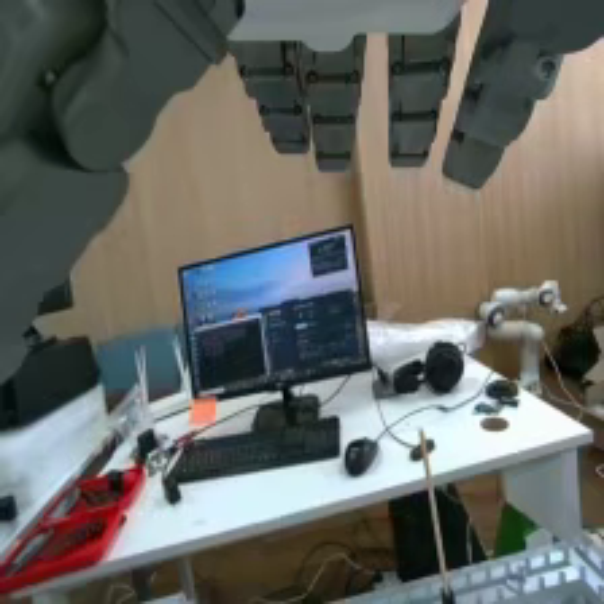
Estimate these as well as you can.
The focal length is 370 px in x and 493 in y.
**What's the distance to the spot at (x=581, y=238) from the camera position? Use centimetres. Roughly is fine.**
~281 cm.

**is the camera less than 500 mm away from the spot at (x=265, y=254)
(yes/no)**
No.

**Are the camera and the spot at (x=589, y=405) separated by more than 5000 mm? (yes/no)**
No.

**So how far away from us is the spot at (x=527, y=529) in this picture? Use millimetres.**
~1214 mm.

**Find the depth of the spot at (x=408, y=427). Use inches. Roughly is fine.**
~36 in.

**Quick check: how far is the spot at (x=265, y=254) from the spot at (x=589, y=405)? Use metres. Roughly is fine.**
~1.86 m.

